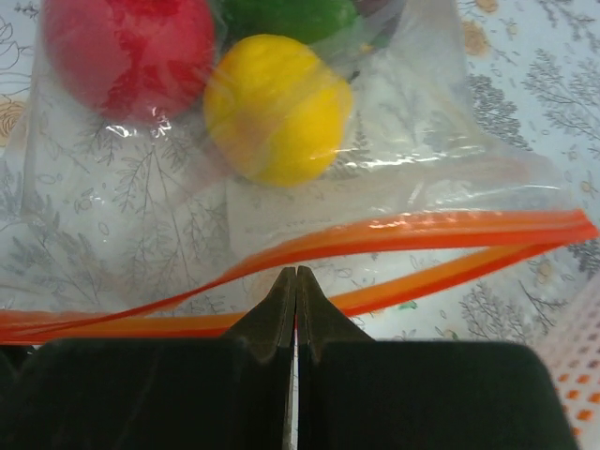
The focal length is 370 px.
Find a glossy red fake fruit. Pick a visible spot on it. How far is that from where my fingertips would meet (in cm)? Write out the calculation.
Where the fingertips would meet: pixel (296, 276), depth ~ 14.9 cm
Glossy red fake fruit: pixel (132, 58), depth ~ 16.1 cm
Ahead = object depth - fingertip depth = 16.1 - 14.9 = 1.2 cm
Right of the fingertips ~ -7.3 cm
Down from the fingertips ~ -9.4 cm
Total distance = sqrt(ahead**2 + right**2 + down**2) = sqrt(1.2**2 + (-7.3)**2 + (-9.4)**2) = 12.0 cm
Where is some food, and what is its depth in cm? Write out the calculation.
Position in the image: (277, 107)
Edges: (220, 61), (330, 162)
Size in the image = sqrt((330 - 220)**2 + (162 - 61)**2) = 149 px
Actual size ~ 7.5 cm
Distance = focal length * actual size / size in the image = 370 * 7.5 / 149 = 18.6 cm
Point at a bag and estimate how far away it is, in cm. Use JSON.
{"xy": [276, 138], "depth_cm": 18.6}
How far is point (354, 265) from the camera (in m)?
0.230
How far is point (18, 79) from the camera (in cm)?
20.0
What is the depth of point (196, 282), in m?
0.206
